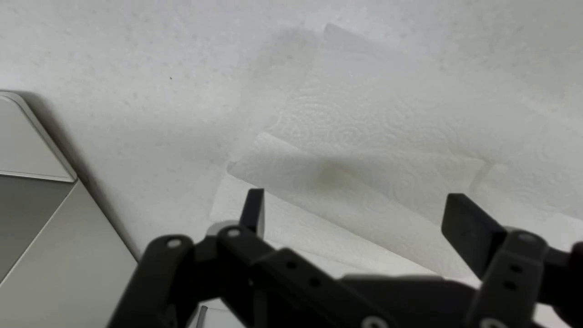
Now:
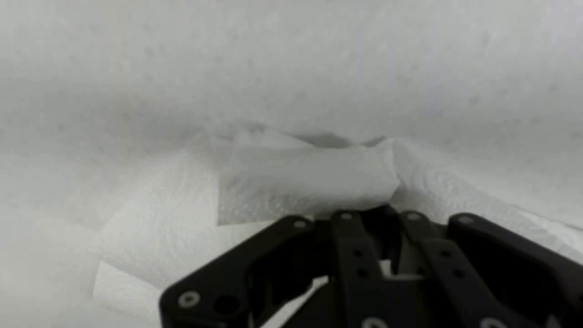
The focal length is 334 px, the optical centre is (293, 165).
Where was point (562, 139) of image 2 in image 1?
out of view
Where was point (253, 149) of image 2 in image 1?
[480, 82]
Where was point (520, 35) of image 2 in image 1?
out of view
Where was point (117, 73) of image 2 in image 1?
[379, 59]
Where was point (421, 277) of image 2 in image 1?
on the gripper
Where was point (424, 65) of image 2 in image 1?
out of view
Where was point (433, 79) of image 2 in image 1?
out of view
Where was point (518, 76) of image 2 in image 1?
out of view
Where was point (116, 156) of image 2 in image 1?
[370, 118]
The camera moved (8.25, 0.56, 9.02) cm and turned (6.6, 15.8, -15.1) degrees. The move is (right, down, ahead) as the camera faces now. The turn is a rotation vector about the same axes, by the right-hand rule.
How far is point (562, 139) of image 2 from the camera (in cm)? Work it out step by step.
Same point in image 1: out of view, so can't triangulate
Depth by eye ≈ 14.4 cm
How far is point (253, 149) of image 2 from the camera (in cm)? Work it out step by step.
Same point in image 1: (480, 82)
Lens distortion: small
Without the rotation = (480, 82) rotated by (-6.6, -15.8, 15.1) degrees = (380, 162)
Disparity in x = 380 − 253 = 127 px
Pixels from centre = 380 − 293 = 87 px
Depth = (focal length × move right − pixels from centre × move ahead) ÷ disparity = (334 × 8.25 − 87 × 9.02) ÷ 127 = (2755.5 − 784.74) ÷ 127 = 1970.76 ÷ 127 = 15.5 cm
